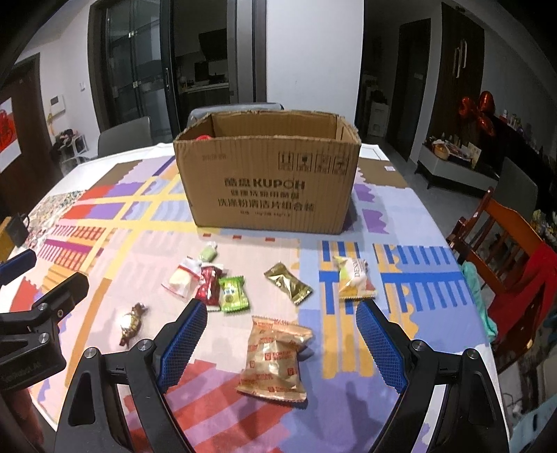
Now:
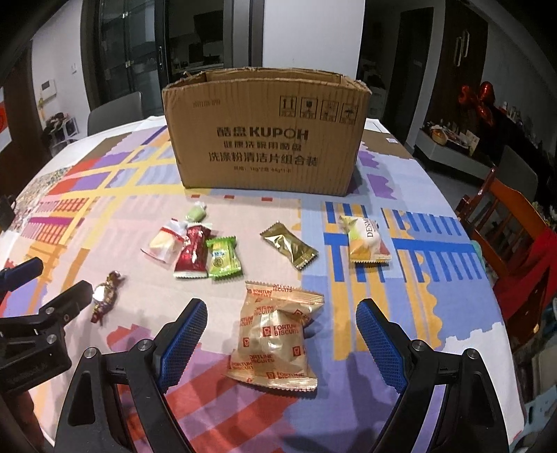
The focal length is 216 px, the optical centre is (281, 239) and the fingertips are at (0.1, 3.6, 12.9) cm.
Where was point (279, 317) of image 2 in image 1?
[277, 346]
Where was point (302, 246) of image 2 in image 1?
[299, 284]
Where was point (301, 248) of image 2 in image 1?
[298, 287]
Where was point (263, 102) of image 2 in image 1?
[263, 157]
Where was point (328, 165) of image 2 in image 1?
[323, 210]
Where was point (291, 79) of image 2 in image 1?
[288, 136]
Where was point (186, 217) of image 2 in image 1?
[200, 257]
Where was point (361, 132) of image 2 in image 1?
[352, 180]
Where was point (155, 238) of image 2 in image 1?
[174, 275]
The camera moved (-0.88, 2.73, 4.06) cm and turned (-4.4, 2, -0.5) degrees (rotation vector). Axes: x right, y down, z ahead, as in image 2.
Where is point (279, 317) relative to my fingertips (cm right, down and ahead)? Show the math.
Same point in image 1: (277, 346)
Lens distortion: small
Corrected for the turn = (277, 346) rotated by (4.4, -2, 0.5) degrees = (269, 326)
Parallax in x = 269 - 279 = -10 px
Pixels from centre = 269 - 281 = -12 px
Depth = (focal length × move right - pixels from centre × move ahead) / parallax = (216 × (-0.88) - (-12) × 4.06) / (-10) = (-190.08 - (-48.72)) / (-10) = -141.36 / (-10) = 14.1 cm
Right of the camera ≈ -0.2 cm
Down from the camera ≈ 5.3 cm
Offset = (right, down, depth) - fingertips = (-0.2, 5.3, 14.1) - (0.1, 3.6, 12.9) = (-0.3, 1.7, 1.2) cm
Between the fingers? no
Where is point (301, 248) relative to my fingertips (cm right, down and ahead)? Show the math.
Same point in image 1: (298, 287)
Lens distortion: small
Corrected for the turn = (298, 287) rotated by (4.4, -2, 0.5) degrees = (290, 270)
Parallax in y = 270 - 248 = 22 px
Pixels from centre = 270 - 239 = 31 px
Depth = (focal length × move down - pixels from centre × move ahead) / parallax = (216 × 2.73 - 31 × 4.06) / 22 = (589.68 - 125.86) / 22 = 463.82 / 22 = 21.1 cm
Right of the camera = (x - centre x) × depth / focal length = (301 - 281) × 21.1 / 216 = 2.0 cm
Down from the camera = (y - centre y) × depth / focal length = (248 - 239) × 21.1 / 216 = 0.9 cm
Offset = (right, down, depth) - fingertips = (2.0, 0.9, 21.1) - (0.1, 3.6, 12.9) = (1.9, -2.7, 8.2) cm
Between the fingers? no
